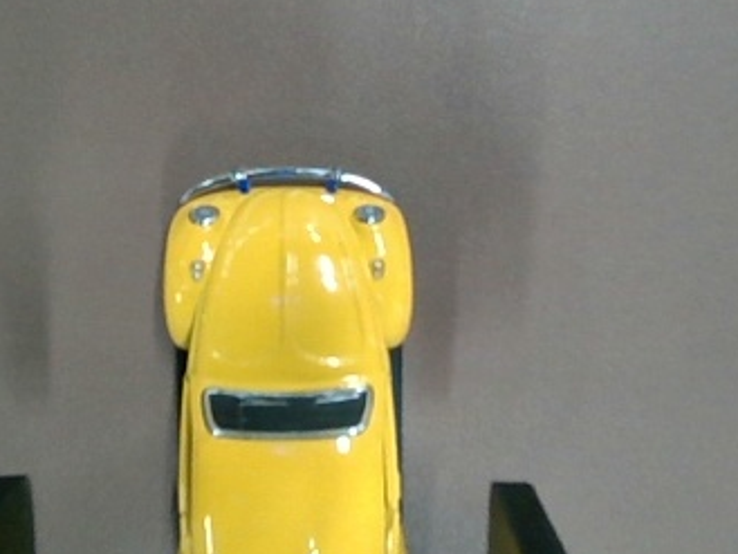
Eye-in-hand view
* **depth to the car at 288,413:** 6.0 inches.
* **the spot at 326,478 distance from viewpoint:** 6.0 inches.
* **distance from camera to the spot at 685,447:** 7.7 inches.
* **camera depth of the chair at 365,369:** Not in this picture.
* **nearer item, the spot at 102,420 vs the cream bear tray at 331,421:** No cream bear tray visible.
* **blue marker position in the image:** Can't see any blue marker.
